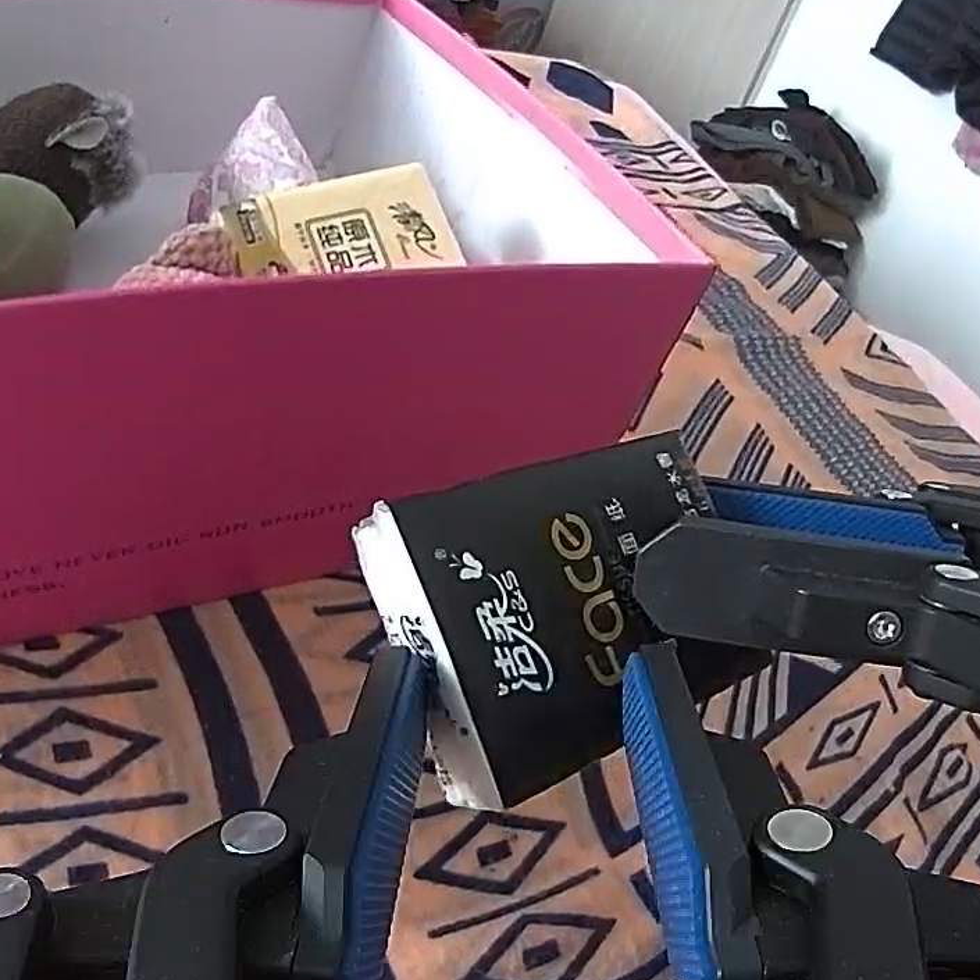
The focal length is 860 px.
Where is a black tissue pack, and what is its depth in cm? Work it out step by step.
Location: (523, 634)
Edge pixels: (518, 469), (594, 764)
Size in pixels = √((594 - 518)² + (764 - 469)²) = 305 px
True size ≈ 4.8 cm
Distance = focal length · true size / size in pixels = 860 · 4.8 / 305 = 13.5 cm
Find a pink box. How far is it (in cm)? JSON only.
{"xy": [104, 431], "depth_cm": 16.1}
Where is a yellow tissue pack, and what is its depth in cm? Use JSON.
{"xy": [356, 231], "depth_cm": 25.8}
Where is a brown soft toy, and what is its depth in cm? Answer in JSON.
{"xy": [63, 149], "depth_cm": 24.8}
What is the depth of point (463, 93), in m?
0.32
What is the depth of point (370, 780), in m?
0.09
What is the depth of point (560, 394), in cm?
24.0
